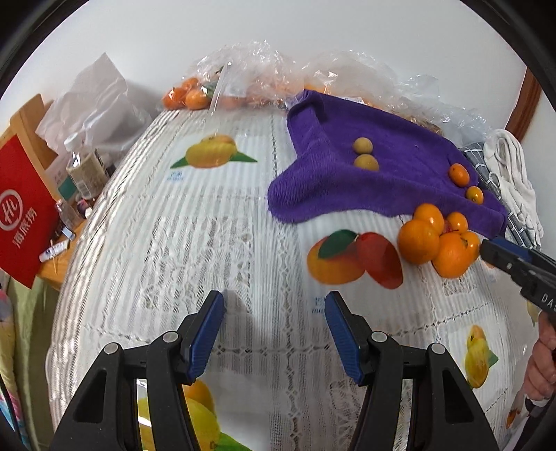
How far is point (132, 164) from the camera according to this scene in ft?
0.629

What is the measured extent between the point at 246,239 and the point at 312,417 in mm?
127

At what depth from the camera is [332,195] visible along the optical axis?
16.7cm

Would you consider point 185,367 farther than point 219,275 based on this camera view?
No

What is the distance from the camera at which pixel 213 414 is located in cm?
8.2

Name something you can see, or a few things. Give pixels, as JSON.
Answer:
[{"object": "red bag", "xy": [24, 212]}]

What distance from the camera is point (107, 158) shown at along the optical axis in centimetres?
28.8

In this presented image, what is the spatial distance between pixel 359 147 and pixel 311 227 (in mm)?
132

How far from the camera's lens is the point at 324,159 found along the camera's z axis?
0.159m

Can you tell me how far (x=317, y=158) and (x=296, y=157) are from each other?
0.062m

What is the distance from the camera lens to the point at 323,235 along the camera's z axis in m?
0.163

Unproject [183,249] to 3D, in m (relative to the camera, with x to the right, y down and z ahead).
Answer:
(-0.065, 0.006, 0.143)

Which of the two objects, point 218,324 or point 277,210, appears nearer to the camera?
point 218,324

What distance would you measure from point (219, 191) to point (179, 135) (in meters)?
0.123

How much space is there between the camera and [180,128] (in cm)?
23.7

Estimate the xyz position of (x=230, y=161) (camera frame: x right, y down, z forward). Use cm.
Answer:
(-4.4, -8.0, 20.3)

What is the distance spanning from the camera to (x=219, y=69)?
0.769ft

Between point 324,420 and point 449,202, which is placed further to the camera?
point 449,202
